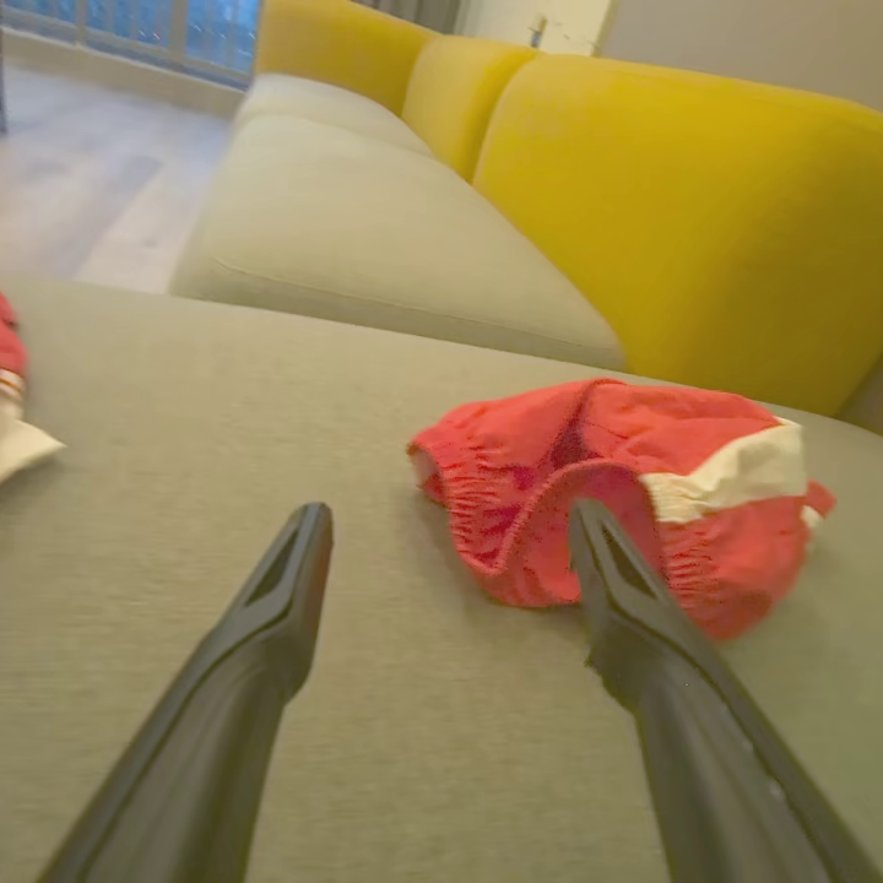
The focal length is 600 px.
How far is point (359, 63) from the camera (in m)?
2.434
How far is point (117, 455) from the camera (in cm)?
27.1
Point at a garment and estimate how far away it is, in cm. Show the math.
Location: (642, 442)
Opposite edges: (413, 466), (813, 529)
Size in pixels = √((813 − 413)² + (529 − 466)²) = 405 px
True size ≈ 19.2 cm
Distance = focal length × true size / size in pixels = 600 × 19.2 / 405 = 28.4 cm
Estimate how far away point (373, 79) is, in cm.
246.5
